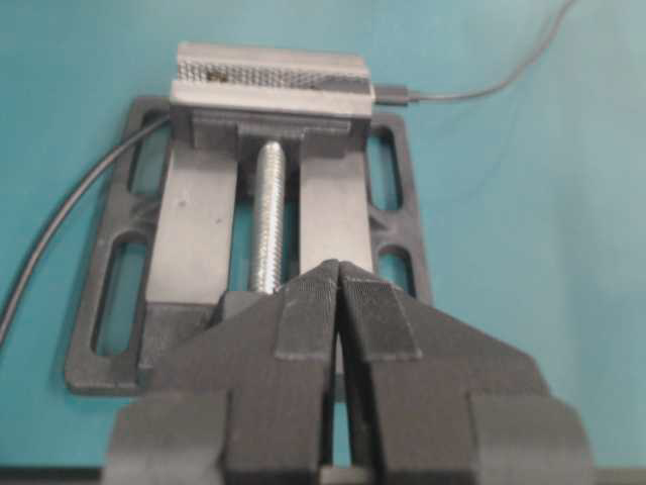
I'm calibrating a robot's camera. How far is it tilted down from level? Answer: 50°
